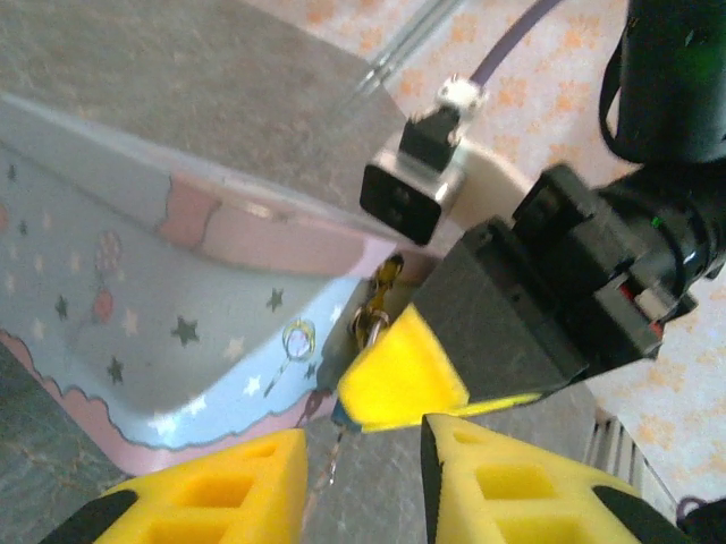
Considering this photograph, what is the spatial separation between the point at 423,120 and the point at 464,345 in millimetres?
97

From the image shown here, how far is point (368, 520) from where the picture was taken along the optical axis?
0.889 feet

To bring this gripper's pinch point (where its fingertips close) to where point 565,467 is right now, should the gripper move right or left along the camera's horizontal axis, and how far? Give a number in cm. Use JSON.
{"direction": "right", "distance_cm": 3.1}

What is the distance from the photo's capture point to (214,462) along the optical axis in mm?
73

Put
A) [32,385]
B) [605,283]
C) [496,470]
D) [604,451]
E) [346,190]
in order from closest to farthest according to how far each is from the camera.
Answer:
[496,470]
[605,283]
[32,385]
[346,190]
[604,451]

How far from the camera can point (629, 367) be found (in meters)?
0.69

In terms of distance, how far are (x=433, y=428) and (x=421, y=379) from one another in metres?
0.05

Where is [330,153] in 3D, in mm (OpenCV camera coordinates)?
(-30, -135, 505)

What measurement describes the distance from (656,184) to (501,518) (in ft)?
0.57

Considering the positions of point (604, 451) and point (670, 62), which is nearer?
point (670, 62)

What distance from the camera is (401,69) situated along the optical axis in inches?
32.97

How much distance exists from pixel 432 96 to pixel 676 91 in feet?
2.30

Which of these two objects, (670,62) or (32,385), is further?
(32,385)

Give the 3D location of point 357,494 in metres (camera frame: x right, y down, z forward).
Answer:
(0.000, 0.138, 0.276)

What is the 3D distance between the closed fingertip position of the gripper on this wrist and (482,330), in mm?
64

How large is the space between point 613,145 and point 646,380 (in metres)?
0.63

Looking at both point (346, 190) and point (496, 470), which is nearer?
point (496, 470)

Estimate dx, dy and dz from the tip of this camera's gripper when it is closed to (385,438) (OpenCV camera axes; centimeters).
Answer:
(1.9, 8.4, 22.6)

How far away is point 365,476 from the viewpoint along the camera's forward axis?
0.29 metres

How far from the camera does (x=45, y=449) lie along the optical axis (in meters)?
0.18

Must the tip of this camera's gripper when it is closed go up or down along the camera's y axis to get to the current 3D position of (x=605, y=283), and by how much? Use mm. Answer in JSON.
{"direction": "up", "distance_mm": 31}

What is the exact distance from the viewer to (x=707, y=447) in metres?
0.65

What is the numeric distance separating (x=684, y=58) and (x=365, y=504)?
0.27 m

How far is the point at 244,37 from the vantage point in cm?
51.3

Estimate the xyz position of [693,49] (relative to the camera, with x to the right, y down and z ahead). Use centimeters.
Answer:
(11.5, -7.7, 15.2)

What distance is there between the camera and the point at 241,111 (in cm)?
42.1

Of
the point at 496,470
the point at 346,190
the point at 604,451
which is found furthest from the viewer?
the point at 604,451
